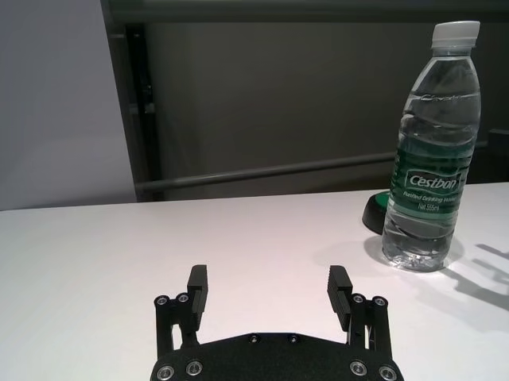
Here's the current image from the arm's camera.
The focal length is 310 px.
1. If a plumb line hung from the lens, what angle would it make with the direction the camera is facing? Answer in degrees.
68 deg
